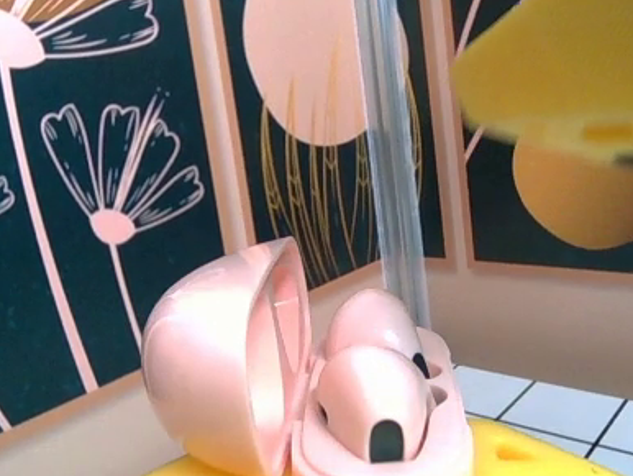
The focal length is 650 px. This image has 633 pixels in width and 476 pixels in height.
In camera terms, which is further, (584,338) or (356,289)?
(356,289)

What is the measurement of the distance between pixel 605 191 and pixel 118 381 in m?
0.527

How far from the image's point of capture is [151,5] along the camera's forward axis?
60.1cm

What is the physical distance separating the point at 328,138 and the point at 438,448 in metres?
0.731

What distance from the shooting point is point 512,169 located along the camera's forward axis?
2.456 ft

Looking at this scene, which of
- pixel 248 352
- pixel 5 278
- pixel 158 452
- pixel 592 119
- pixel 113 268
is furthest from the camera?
pixel 158 452

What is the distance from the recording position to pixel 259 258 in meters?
0.084

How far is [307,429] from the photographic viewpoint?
0.230 ft

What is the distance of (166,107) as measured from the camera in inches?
24.34

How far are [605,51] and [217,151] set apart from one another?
571 millimetres

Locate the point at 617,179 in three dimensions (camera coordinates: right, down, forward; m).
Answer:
(0.322, -0.062, 0.666)

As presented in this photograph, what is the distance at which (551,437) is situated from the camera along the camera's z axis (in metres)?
0.594

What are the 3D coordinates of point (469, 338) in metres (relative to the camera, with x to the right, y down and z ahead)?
(0.203, 0.133, 0.846)

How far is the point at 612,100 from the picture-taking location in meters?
0.113

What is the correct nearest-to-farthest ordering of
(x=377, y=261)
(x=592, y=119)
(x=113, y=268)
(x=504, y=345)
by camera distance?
(x=592, y=119)
(x=113, y=268)
(x=504, y=345)
(x=377, y=261)

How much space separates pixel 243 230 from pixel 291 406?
2.045 feet

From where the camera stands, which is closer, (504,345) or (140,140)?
(140,140)

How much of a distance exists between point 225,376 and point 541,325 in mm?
761

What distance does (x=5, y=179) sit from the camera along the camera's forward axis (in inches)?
20.44

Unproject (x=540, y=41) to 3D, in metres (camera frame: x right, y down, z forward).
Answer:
(0.043, -0.038, 0.122)

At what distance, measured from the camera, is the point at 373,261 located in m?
0.857

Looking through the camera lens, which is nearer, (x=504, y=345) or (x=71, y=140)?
(x=71, y=140)
